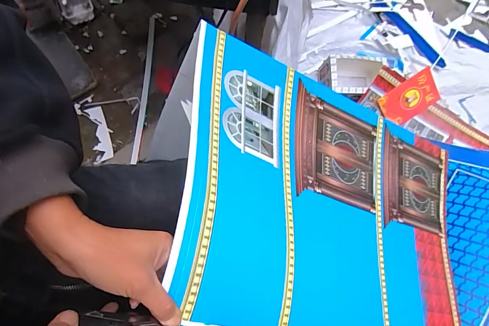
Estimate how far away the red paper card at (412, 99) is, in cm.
83.9
